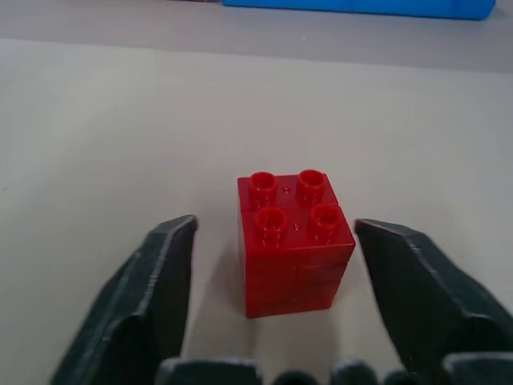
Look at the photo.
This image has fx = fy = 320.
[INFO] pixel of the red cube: (292, 240)
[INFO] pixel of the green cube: not in view
